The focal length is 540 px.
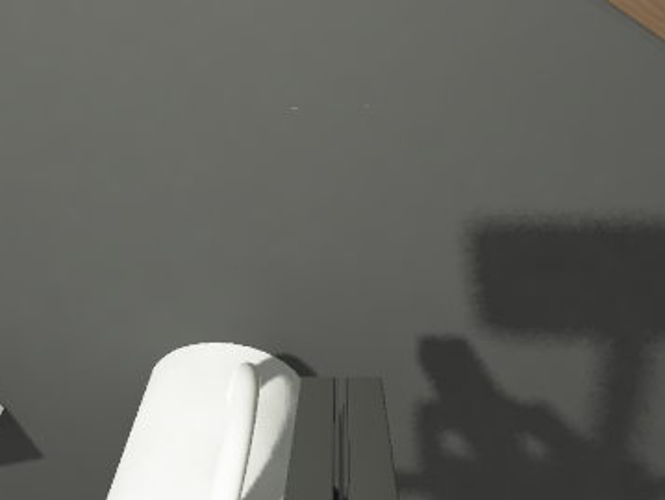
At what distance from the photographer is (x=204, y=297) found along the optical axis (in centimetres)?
23.6

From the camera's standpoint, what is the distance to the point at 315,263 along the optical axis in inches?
8.70

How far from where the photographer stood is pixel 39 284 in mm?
235

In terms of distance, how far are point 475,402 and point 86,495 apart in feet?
0.870

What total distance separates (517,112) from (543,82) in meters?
0.012

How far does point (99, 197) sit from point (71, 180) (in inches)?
0.43

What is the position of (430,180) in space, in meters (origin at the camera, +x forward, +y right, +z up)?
(0.194, 0.035, 0.025)

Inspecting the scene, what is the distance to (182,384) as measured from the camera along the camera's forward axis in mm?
239

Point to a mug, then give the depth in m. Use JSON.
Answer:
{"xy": [182, 475], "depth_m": 0.205}

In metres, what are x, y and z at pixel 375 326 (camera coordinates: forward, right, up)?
(0.244, 0.019, -0.035)

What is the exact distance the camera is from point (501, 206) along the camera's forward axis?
7.86 inches

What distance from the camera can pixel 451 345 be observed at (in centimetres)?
25.0

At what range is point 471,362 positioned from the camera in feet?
0.843

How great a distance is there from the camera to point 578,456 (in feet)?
1.004
